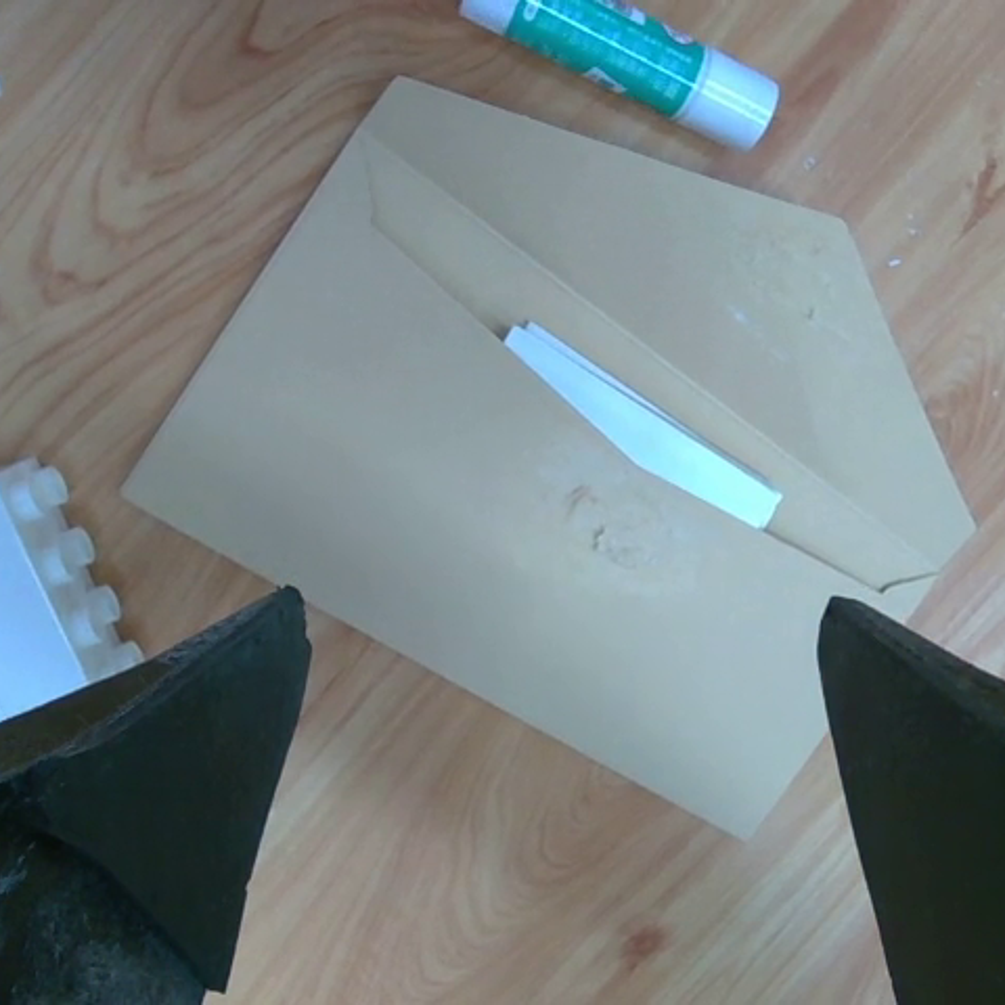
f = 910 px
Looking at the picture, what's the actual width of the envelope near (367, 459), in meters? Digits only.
0.219

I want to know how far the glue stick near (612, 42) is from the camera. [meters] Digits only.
0.218

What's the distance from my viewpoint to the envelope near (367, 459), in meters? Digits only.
0.243

